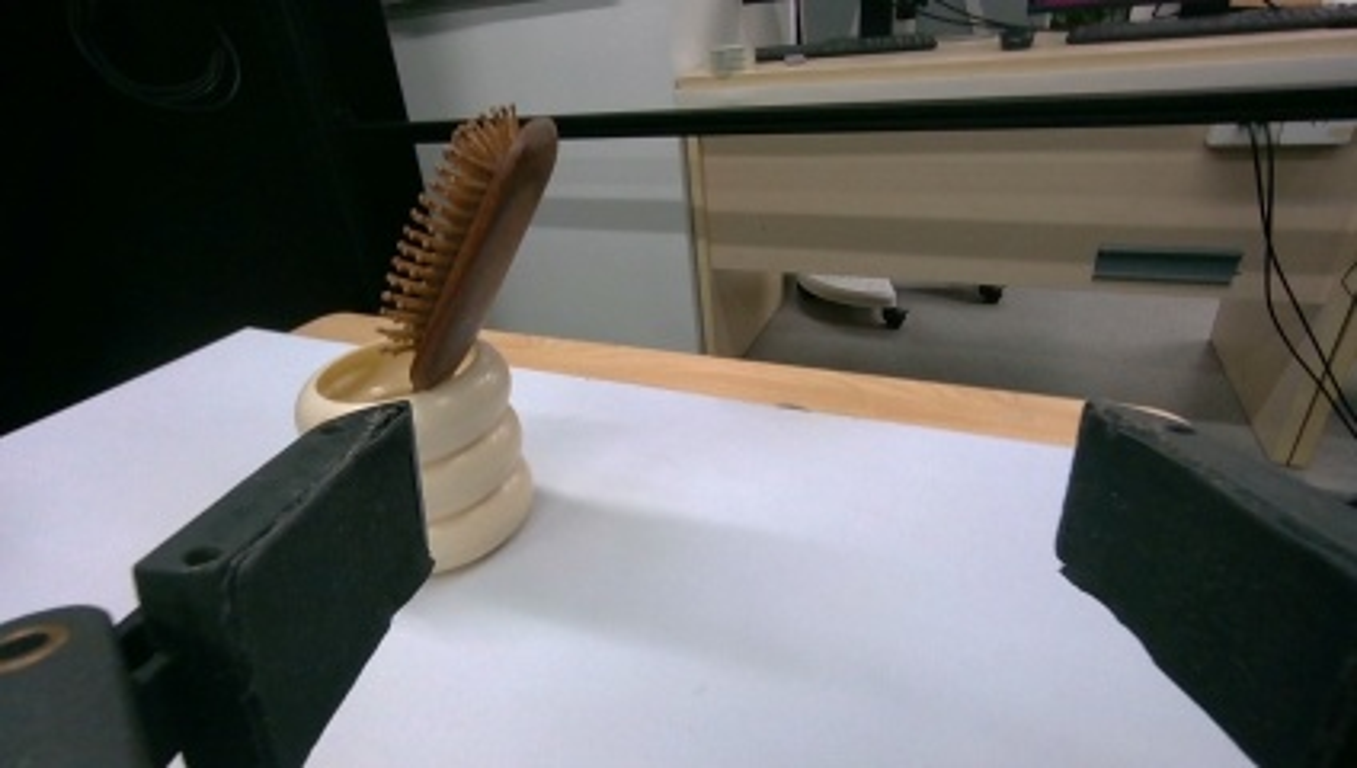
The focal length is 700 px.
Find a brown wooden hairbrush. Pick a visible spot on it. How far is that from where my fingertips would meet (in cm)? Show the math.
Where the fingertips would meet: pixel (731, 424), depth ≈ 11.2 cm
Brown wooden hairbrush: pixel (472, 212), depth ≈ 27.6 cm
Forward = object depth - fingertip depth = 27.6 - 11.2 = 16.4 cm
Right of the fingertips ≈ -9.0 cm
Down from the fingertips ≈ -7.4 cm
Total distance = sqrt(forward^2 + right^2 + down^2) = sqrt(16.4^2 + (-9.0)^2 + (-7.4)^2) = 20.1 cm
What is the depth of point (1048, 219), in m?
1.280
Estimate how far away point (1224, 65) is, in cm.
98.8
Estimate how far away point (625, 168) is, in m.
1.553
